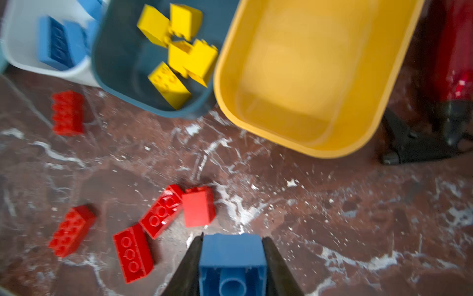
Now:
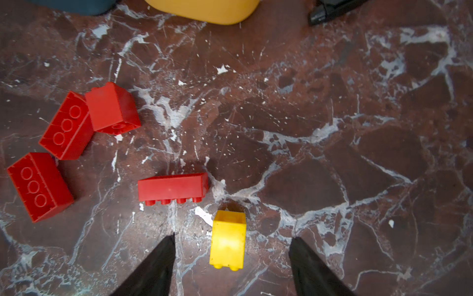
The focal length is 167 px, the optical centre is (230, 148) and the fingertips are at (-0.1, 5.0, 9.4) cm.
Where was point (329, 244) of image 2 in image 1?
out of view
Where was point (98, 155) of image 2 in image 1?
[177, 232]
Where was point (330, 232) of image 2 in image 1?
out of view
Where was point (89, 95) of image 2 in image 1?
[185, 197]
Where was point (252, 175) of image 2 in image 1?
[307, 285]
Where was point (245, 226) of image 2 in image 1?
out of view
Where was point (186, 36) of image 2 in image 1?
[264, 148]
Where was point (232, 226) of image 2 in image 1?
out of view
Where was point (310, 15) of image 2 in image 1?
[383, 156]
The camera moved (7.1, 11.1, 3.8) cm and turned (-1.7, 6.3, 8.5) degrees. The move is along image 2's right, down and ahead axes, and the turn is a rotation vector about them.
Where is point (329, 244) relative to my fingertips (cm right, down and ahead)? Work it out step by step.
Same point in image 1: out of view, so can't triangulate
Depth by eye ≈ 18.0 cm
Right of the camera ≈ 10.8 cm
Down from the camera ≈ 9.7 cm
Offset = (right, down, depth) − fingertips = (10.8, 9.7, 18.0) − (-0.1, 5.0, 9.4) = (10.9, 4.7, 8.6) cm
Between the fingers? no
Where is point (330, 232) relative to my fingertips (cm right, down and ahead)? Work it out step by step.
Same point in image 1: out of view, so can't triangulate
Depth by eye ≈ 18.1 cm
Right of the camera ≈ 10.9 cm
Down from the camera ≈ 8.5 cm
Offset = (right, down, depth) − fingertips = (10.9, 8.5, 18.1) − (-0.1, 5.0, 9.4) = (11.0, 3.5, 8.7) cm
Between the fingers? no
